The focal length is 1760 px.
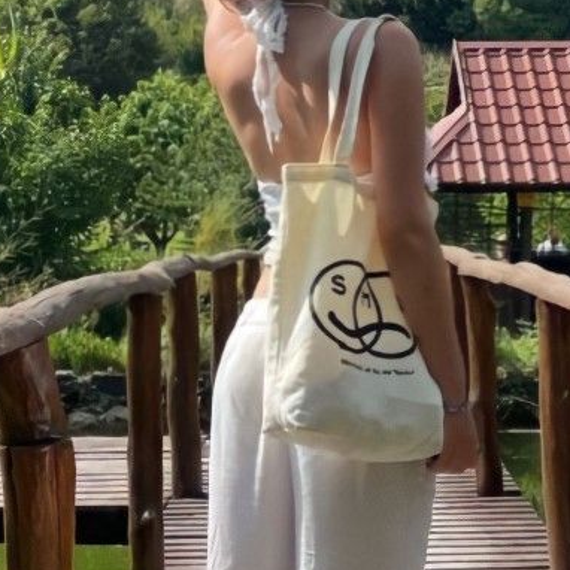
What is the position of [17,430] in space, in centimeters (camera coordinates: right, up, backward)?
(-31, -17, -205)

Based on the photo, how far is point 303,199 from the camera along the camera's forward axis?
1.67 meters

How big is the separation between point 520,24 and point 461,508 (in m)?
31.7

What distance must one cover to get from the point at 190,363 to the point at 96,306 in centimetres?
211

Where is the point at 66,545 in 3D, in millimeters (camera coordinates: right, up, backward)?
(-268, -320, -2165)

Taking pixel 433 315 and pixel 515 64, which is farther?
pixel 515 64

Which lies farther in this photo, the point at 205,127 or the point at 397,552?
the point at 205,127

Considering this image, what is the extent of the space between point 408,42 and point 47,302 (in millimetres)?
1107

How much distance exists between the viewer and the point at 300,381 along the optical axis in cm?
165

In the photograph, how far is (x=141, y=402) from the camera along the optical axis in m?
3.79

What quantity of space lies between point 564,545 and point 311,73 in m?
2.13

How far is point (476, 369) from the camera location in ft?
16.8

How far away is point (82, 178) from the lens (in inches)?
532

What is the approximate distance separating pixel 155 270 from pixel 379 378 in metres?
2.68

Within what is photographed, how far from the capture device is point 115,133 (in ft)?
46.7

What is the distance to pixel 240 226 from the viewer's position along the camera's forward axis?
1403 cm

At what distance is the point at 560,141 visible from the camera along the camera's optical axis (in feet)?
44.4

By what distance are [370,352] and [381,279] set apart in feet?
0.23

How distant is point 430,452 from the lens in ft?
5.49

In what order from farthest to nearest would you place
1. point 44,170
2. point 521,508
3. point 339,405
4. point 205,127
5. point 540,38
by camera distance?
point 540,38, point 205,127, point 44,170, point 521,508, point 339,405

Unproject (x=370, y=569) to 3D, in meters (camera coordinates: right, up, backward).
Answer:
(0.08, -0.28, -1.72)

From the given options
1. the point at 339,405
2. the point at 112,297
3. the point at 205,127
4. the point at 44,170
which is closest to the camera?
the point at 339,405

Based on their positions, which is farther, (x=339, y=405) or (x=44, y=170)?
(x=44, y=170)
